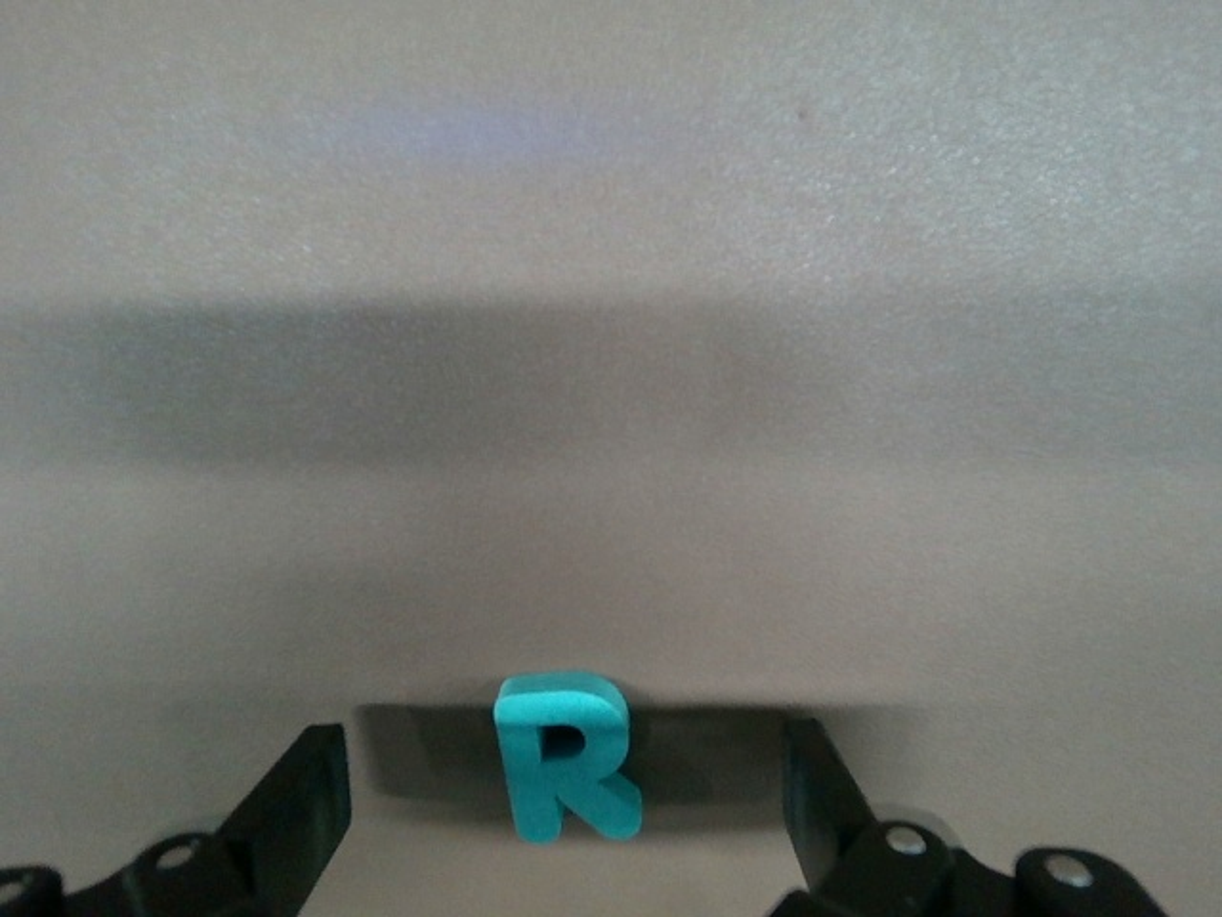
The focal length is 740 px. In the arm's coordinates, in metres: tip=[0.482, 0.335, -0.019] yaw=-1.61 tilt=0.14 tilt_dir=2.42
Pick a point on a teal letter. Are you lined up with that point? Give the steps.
Teal letter: at (562, 721)
Spot straight below the gripper: (566, 730)
Offset right in the image ≈ 0.003 m
Offset up in the image ≈ 0.015 m
Image right, in the arm's axes = (cos(yaw), sin(yaw)) = (cos(-1.61), sin(-1.61)) = (-0.039, -0.999)
Image up, in the arm's axes = (-sin(yaw), cos(yaw)) = (0.999, -0.039)
Move = offset right × image right + offset up × image up = 0.003 × (-0.039, -0.999) + 0.015 × (0.999, -0.039) = (0.015, -0.004) m
Target = tip + move = (0.482, 0.335) + (0.015, -0.004) = (0.497, 0.331) m
Distance to move = √(0.015² + (-0.004)²) = 0.016 m
Lined up (within 0.02 m)? 0.016 < 0.02, so yes
